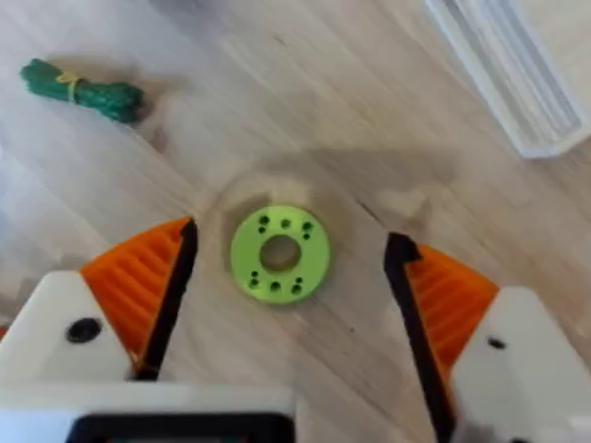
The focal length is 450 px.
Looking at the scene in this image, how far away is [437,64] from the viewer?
1.341 ft

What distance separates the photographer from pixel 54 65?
1.305ft

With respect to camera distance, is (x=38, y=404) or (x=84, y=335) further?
(x=84, y=335)

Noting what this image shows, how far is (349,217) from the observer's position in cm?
41.8

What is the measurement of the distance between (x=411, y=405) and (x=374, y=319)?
92 millimetres

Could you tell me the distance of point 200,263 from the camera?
41.8 centimetres

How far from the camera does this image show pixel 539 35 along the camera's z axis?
0.359 m

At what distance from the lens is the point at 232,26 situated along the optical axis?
0.400 metres

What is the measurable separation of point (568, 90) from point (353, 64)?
0.175 meters

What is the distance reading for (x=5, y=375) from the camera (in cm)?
13.2

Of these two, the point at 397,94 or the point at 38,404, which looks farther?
the point at 397,94

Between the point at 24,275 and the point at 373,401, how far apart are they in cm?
34.9

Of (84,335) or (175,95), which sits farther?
(175,95)

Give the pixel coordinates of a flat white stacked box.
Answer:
(515,74)

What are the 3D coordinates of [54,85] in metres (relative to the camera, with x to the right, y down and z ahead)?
(-0.205, -0.116, 0.377)

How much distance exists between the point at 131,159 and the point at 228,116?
0.319ft

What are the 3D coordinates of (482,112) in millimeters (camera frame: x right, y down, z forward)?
(170, -100, 413)

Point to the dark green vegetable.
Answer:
(81, 90)

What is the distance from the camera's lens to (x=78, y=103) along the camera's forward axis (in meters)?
0.390
